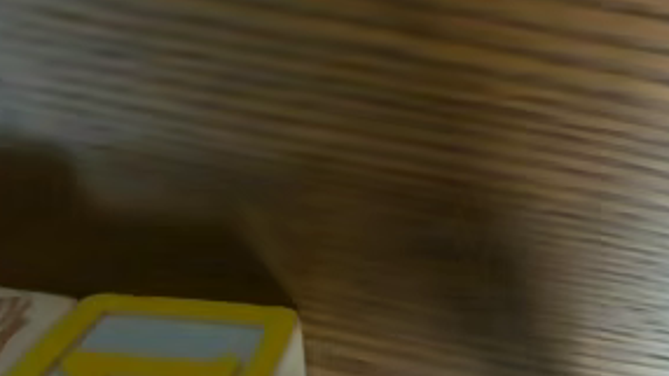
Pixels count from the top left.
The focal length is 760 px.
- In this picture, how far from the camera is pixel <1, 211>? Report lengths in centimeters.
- Around 10.7 cm.
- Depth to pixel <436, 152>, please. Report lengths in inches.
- Around 3.5 in.
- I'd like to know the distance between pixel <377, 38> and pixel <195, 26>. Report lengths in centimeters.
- Around 2.1 cm.
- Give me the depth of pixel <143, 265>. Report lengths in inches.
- Around 4.1 in.
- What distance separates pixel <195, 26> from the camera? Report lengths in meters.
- Around 0.090 m.
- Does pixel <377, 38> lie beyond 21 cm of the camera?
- Nope.
